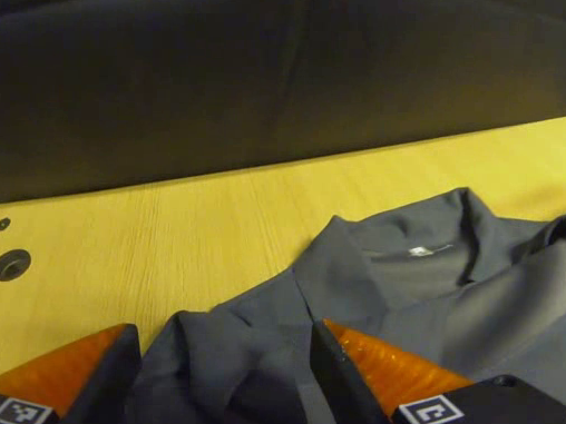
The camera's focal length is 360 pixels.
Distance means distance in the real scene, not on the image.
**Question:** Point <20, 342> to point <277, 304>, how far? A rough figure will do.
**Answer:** About 0.23 m

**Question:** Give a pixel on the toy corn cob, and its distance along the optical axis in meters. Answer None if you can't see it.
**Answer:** None

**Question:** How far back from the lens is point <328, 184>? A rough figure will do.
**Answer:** About 0.41 m

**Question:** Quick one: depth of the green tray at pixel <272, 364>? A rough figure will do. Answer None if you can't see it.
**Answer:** None

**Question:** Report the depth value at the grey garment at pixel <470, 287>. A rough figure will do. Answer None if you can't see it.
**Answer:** About 0.28 m

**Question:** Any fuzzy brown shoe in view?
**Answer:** No

